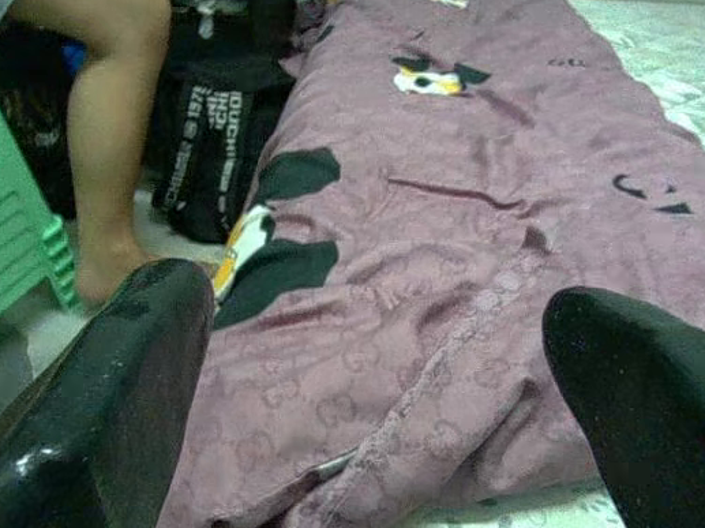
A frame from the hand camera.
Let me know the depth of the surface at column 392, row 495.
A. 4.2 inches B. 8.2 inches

B

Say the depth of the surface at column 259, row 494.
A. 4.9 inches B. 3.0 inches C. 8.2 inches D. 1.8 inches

C

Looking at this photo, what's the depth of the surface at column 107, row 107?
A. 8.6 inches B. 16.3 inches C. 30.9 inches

C

